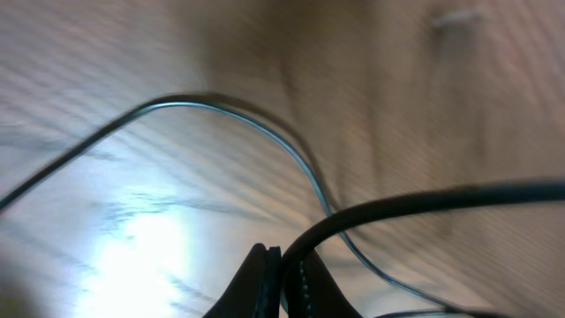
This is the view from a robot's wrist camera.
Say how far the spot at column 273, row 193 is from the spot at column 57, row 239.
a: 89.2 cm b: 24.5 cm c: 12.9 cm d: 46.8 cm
c
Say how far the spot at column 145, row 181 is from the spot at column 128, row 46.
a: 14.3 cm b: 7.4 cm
b
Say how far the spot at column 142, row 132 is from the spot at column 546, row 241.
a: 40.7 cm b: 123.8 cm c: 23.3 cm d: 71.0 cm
a
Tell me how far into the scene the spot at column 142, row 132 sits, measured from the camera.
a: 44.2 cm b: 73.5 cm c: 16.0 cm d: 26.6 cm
c
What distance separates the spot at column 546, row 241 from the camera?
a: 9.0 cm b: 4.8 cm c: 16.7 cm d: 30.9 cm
d
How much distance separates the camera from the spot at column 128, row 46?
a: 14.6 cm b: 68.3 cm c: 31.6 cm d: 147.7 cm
a
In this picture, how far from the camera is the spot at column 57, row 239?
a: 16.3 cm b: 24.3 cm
a
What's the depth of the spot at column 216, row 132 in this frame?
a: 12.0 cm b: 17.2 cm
b
